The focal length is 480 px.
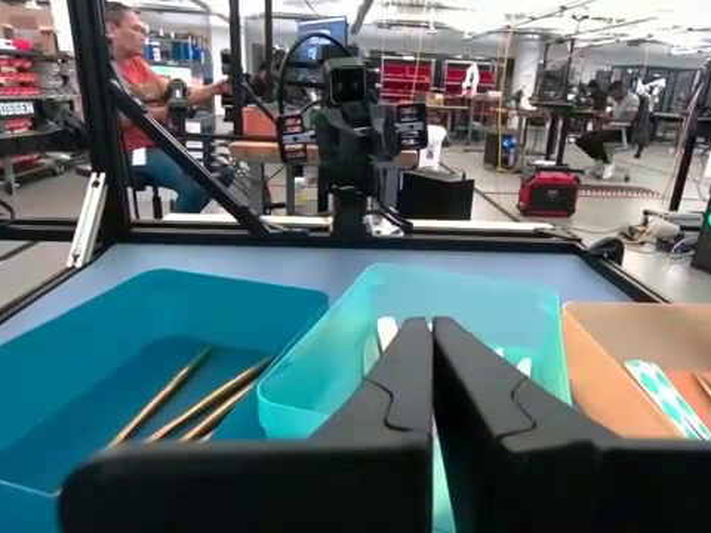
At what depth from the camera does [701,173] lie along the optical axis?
177.14 inches

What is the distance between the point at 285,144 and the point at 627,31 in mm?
4925

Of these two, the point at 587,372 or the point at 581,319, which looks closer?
the point at 587,372

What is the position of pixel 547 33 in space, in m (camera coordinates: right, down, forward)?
(1.781, -2.164, 4.369)

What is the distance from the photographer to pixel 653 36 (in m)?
4.30

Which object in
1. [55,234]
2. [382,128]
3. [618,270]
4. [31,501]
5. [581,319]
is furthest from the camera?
[55,234]

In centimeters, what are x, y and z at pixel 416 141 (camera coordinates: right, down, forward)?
(8.0, -16.1, 61.7)

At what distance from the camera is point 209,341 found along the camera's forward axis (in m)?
0.48

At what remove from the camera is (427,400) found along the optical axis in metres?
0.07

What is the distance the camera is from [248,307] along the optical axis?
1.525ft

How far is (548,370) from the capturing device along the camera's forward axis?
15.34 inches

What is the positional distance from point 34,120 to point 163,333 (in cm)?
70.6

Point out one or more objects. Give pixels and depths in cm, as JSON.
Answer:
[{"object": "trays", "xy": [474, 304], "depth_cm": 48.4}]

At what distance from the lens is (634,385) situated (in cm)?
30.2

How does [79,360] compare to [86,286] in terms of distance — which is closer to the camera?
[79,360]

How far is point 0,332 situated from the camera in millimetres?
498

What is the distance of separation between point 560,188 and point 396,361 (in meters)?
4.63

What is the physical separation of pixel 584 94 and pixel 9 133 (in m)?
4.87
